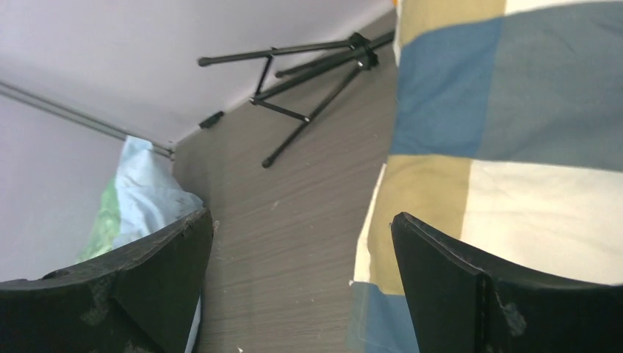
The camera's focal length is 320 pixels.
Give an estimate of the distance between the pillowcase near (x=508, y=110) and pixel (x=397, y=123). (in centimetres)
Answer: 13.6 centimetres
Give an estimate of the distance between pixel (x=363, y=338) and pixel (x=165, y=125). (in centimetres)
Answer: 83.0 centimetres
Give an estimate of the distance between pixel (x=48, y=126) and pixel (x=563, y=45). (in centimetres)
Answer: 106.8 centimetres
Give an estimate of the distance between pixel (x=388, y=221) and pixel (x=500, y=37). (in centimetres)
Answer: 24.0 centimetres
